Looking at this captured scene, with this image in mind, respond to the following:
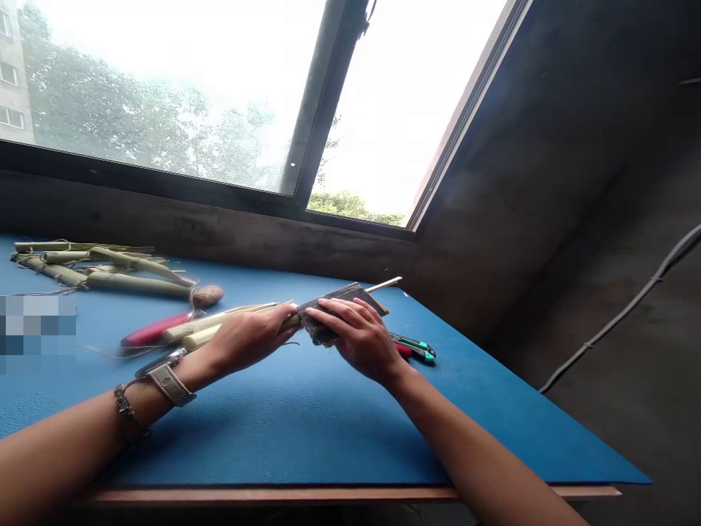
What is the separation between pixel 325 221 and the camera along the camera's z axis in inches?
29.33

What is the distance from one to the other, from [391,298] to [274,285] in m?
0.405

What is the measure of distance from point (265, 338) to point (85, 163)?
829 mm

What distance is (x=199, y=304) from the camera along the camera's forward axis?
37.2 cm

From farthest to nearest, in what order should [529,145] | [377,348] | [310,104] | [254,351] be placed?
[529,145] → [310,104] → [377,348] → [254,351]

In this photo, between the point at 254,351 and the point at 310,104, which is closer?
the point at 254,351

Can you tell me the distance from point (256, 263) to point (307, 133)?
537 mm

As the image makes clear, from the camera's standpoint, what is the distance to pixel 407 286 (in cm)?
90.8

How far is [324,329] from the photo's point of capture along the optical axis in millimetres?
269

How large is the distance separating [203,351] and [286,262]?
578mm

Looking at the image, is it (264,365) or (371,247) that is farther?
(371,247)

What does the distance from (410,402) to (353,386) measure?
0.285ft

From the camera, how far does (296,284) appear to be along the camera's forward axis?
822 millimetres

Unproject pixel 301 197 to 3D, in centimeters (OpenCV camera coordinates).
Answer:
(-15.5, -27.2, 69.3)

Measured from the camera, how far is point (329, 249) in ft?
2.598

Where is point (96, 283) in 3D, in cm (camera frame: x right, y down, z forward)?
(-46.3, 5.1, 34.6)

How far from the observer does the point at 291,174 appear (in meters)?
0.678

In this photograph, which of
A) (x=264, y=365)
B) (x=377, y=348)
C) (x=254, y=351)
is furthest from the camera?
(x=264, y=365)

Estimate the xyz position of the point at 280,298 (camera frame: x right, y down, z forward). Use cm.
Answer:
(-26.4, 17.3, 82.4)

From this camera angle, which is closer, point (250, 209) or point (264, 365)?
point (264, 365)

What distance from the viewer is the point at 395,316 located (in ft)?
1.982

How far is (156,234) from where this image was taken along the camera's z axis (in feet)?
2.010

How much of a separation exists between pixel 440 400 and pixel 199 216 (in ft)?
2.494
